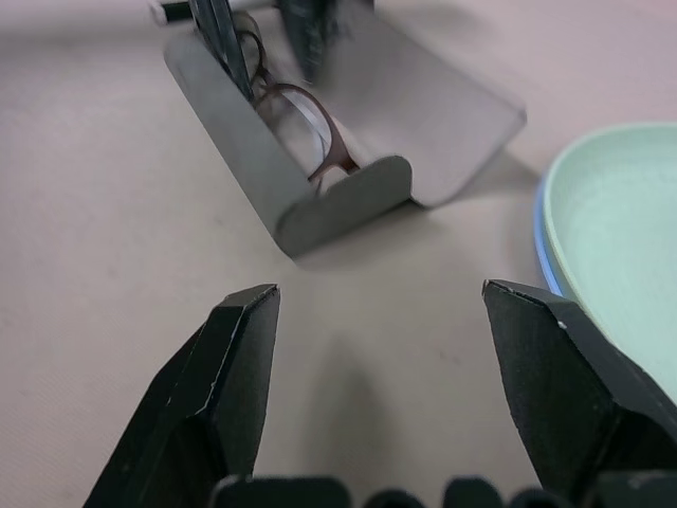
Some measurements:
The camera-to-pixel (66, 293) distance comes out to 14.4 centimeters.
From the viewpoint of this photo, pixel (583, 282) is 15.7 centimeters away.
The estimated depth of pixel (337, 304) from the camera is 14.8 centimeters.
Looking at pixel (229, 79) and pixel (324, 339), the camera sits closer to pixel (324, 339).
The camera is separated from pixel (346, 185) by 14.9 centimeters.
